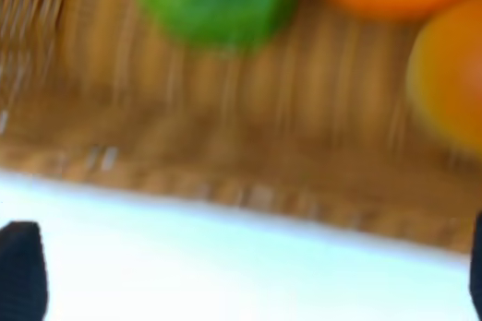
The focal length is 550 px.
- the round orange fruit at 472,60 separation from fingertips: 13.2 cm.
